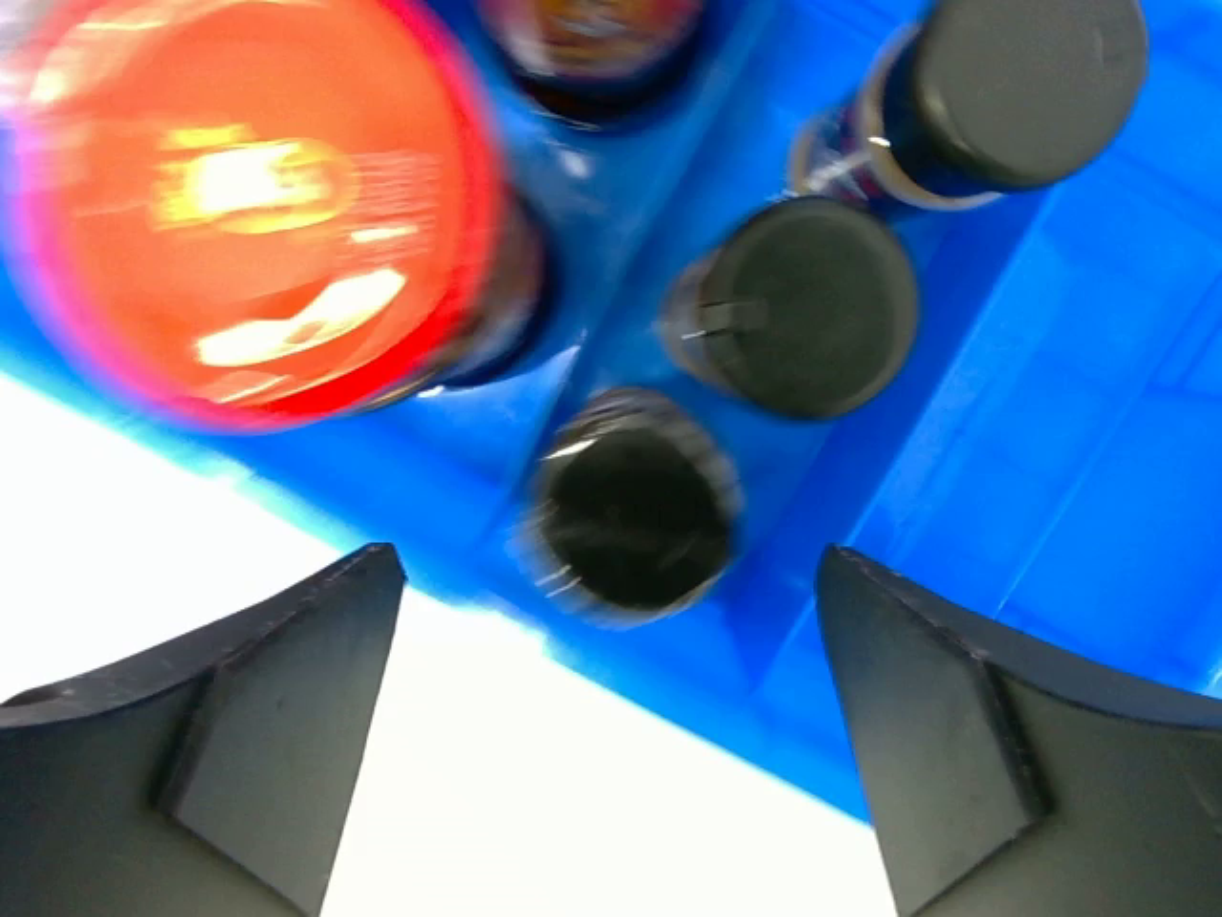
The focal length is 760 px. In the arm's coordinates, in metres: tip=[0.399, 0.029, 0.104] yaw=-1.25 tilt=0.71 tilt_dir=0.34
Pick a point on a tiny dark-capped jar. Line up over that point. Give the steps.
Tiny dark-capped jar: at (634, 505)
Going straight down, the gripper lands at: (604, 560)
Gap right in the picture ≈ 0.006 m
Gap up in the picture ≈ 0.014 m
Picture right, in the arm's axes = (cos(yaw), sin(yaw)) = (cos(-1.25), sin(-1.25)) = (0.315, -0.949)
Picture up, in the arm's axes = (-sin(yaw), cos(yaw)) = (0.949, 0.315)
Move = gap right × picture right + gap up × picture up = 0.006 × (0.315, -0.949) + 0.014 × (0.949, 0.315) = (0.015, -0.001) m
Target = tip + move = (0.399, 0.029) + (0.015, -0.001) = (0.414, 0.028) m
Distance to move = √(0.015² + (-0.001)²) = 0.015 m
Lined up to begin with (within 0.02 m)? 0.015 < 0.02, so yes
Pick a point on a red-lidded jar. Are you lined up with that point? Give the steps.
Red-lidded jar: at (251, 213)
Going straight down, the gripper lands at: (604, 560)
Gap right in the picture ≈ -0.047 m
Gap up in the picture ≈ 0.061 m
Picture right, in the arm's axes = (cos(yaw), sin(yaw)) = (cos(-1.25), sin(-1.25)) = (0.315, -0.949)
Picture up, in the arm's axes = (-sin(yaw), cos(yaw)) = (0.949, 0.315)
Move = gap right × picture right + gap up × picture up = -0.047 × (0.315, -0.949) + 0.061 × (0.949, 0.315) = (0.043, 0.064) m
Target = tip + move = (0.399, 0.029) + (0.043, 0.064) = (0.442, 0.093) m
Distance to move = √(0.043² + 0.064²) = 0.077 m
Lined up (within 0.02 m)? 0.077 ≥ 0.02, so no
